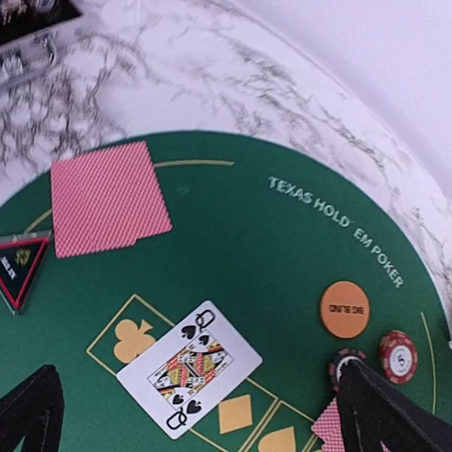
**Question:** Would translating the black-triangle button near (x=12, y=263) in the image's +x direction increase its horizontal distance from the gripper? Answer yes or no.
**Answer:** No.

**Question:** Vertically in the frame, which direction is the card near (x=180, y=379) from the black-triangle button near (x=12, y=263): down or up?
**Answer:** Down.

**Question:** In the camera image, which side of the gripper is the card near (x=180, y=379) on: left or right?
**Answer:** Left.

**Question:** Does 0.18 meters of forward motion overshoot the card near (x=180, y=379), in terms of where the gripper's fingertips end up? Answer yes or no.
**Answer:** Yes.

